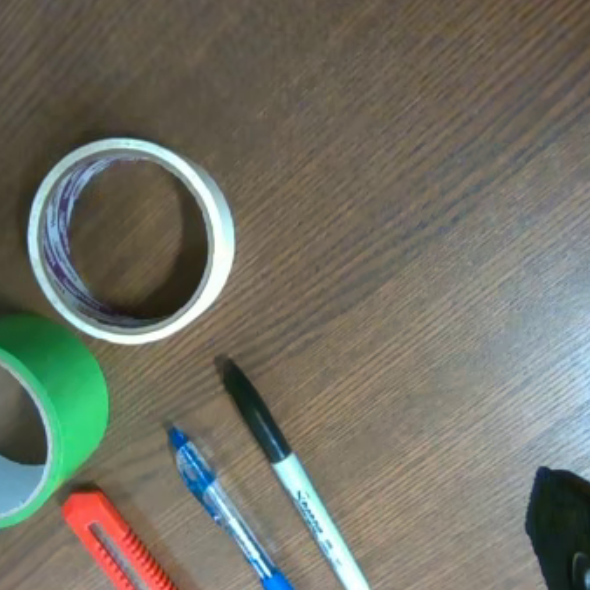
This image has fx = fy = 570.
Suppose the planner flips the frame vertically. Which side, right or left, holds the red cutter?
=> Left.
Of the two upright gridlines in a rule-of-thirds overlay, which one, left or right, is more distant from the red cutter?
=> Right.
